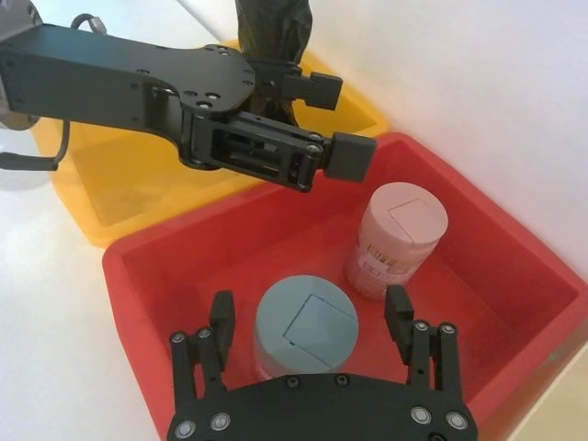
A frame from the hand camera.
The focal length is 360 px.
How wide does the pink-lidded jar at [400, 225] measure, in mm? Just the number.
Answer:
48
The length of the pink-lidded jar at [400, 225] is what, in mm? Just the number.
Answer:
86
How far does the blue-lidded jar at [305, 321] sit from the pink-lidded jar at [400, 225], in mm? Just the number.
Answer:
87
